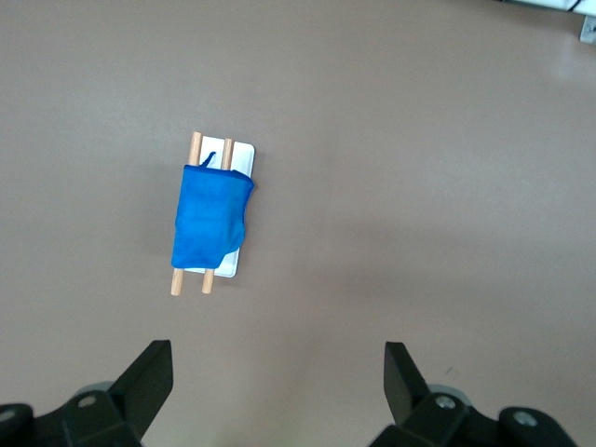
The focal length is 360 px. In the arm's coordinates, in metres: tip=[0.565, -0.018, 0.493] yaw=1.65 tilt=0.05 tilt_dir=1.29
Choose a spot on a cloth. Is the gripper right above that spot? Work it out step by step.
Cloth: at (214, 195)
Going straight down, the gripper lands at: (283, 233)
Offset right in the picture ≈ -0.098 m
Offset up in the picture ≈ 0.074 m
Picture right, in the arm's axes = (cos(yaw), sin(yaw)) = (cos(1.65), sin(1.65)) = (-0.079, 0.997)
Picture up, in the arm's axes = (-sin(yaw), cos(yaw)) = (-0.997, -0.079)
Move = offset right * picture right + offset up * picture up = -0.098 * (-0.079, 0.997) + 0.074 * (-0.997, -0.079) = (-0.066, -0.104) m
New position = tip + move = (0.565, -0.018) + (-0.066, -0.104) = (0.499, -0.122) m
Distance to move = sqrt((-0.066)^2 + (-0.104)^2) = 0.123 m
Lined up (within 0.02 m)? 0.123 >= 0.02, so no
